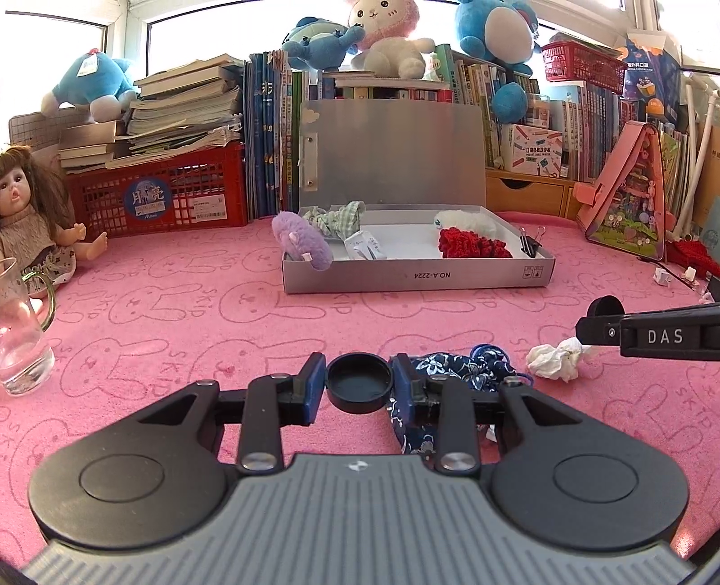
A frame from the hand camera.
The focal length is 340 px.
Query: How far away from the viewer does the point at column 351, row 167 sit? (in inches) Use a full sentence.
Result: The point at column 351, row 167 lies at roughly 20.9 in from the camera.
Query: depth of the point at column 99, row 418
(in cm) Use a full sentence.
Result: Along the camera's viewing axis, the point at column 99, row 418 is 16.9 cm out.
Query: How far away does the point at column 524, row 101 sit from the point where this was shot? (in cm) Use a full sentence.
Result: From the lens, the point at column 524, row 101 is about 51.4 cm away.
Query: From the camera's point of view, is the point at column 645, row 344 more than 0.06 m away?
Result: Yes
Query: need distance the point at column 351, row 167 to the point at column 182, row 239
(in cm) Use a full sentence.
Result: The point at column 182, row 239 lies at a distance from the point at column 351, row 167 of about 30.2 cm.
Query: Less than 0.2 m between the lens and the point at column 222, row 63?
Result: No
